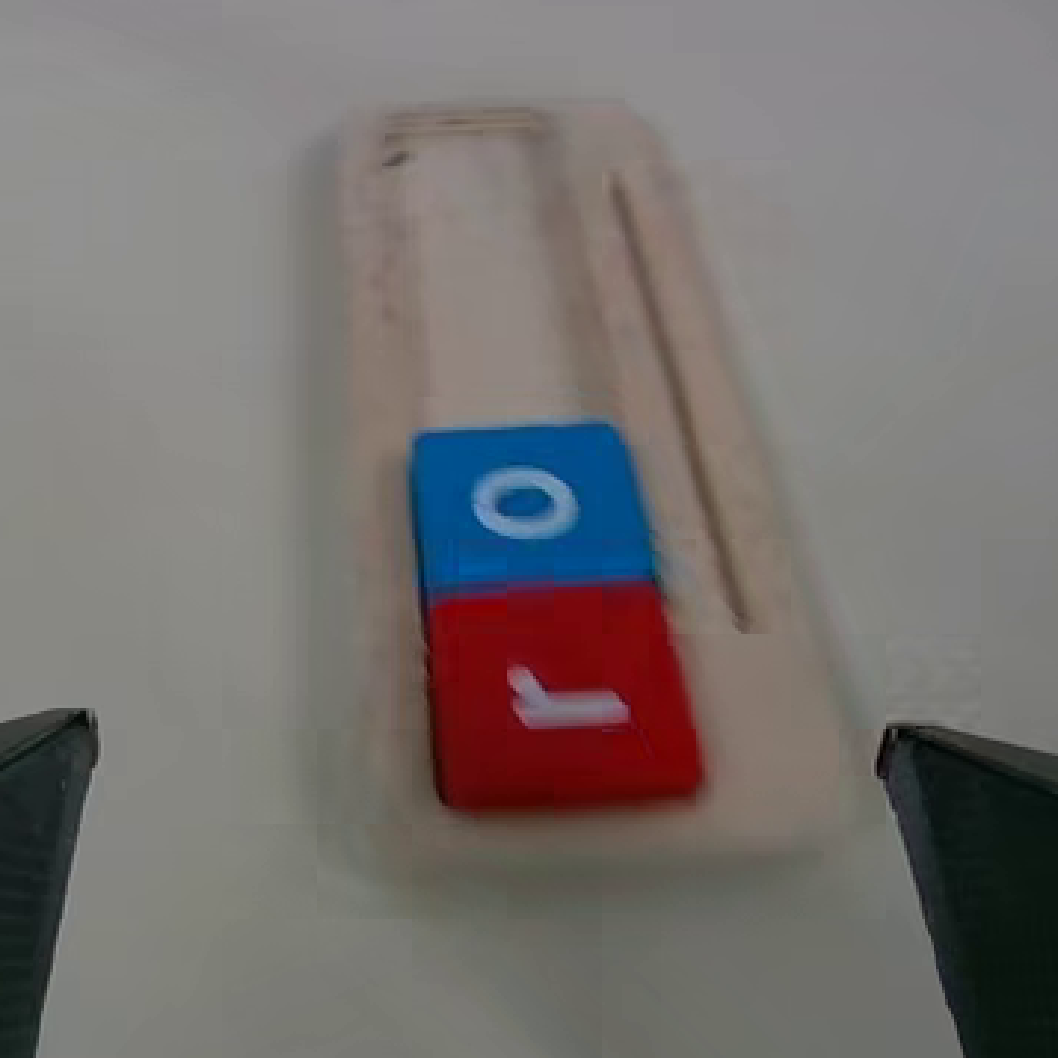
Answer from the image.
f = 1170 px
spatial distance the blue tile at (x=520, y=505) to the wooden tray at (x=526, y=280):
0.065 m
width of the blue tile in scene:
0.030 m
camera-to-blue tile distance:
0.155 m
